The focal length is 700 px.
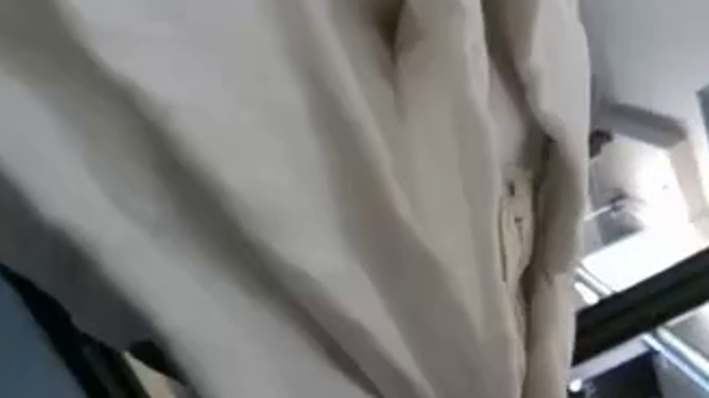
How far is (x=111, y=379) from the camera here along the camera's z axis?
60.1 cm

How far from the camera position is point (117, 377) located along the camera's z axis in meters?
0.607

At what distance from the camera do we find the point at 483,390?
0.076 meters

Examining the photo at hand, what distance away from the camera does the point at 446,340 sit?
0.253 feet
